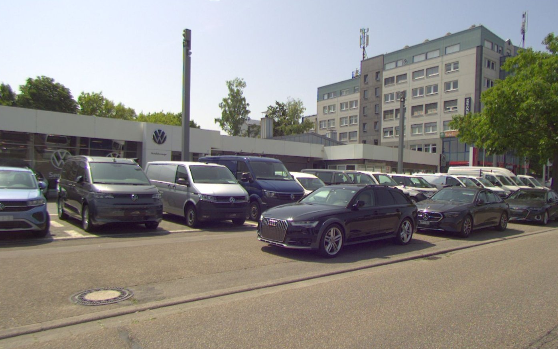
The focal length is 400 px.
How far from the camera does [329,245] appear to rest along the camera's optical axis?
8.06 m

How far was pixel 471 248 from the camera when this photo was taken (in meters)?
10.0

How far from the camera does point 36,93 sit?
59804 mm

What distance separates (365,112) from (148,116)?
135ft

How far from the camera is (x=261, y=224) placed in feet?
27.9

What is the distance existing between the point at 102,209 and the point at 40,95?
60.6m

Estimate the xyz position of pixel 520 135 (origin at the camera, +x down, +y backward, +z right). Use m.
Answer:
(-2.40, -25.83, 15.62)

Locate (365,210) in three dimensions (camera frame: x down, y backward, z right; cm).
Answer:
(80, -904, 199)

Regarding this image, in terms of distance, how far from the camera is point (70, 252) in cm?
756

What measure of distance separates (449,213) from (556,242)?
2854mm

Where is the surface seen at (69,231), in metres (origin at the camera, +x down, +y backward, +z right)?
(1.40, -10.07, -5.37)

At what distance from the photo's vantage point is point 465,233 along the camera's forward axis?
11.7 m

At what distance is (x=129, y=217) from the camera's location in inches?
400

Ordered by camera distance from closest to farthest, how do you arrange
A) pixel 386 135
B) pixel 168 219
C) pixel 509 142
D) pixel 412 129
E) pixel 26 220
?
pixel 26 220 < pixel 168 219 < pixel 509 142 < pixel 412 129 < pixel 386 135

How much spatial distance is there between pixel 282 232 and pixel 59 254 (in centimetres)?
428

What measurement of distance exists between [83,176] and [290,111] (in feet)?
221

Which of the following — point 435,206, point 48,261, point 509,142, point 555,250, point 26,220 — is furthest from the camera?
point 509,142

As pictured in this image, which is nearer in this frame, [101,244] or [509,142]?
[101,244]

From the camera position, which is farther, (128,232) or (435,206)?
(435,206)

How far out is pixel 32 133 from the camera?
69.4 feet

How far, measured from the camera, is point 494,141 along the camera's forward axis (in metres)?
20.9

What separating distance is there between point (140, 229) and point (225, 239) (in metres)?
2.71

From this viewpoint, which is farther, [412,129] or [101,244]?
[412,129]
